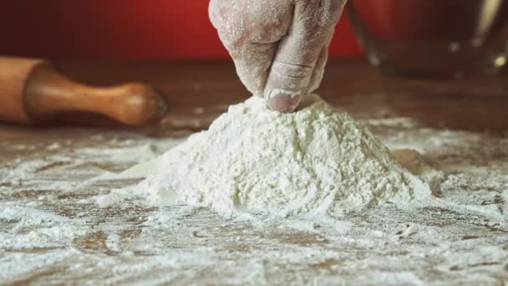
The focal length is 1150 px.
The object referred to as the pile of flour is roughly 14 cm long.
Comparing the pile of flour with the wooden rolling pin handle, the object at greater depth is the wooden rolling pin handle.
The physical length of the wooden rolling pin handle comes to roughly 9 cm.
